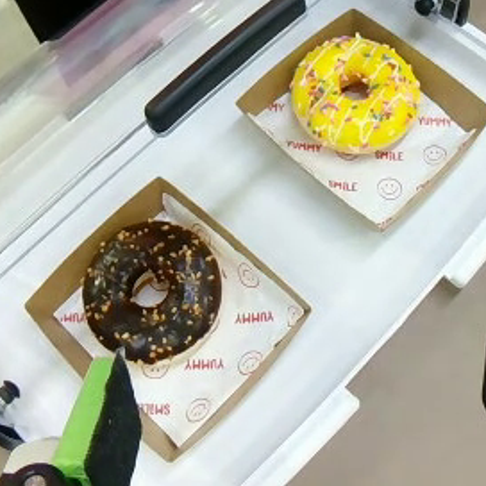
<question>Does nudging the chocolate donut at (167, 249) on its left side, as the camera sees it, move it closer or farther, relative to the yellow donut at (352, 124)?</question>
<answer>closer</answer>
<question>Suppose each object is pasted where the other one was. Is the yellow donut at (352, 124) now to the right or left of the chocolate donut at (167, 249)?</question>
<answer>left</answer>
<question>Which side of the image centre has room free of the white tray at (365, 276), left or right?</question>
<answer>left</answer>
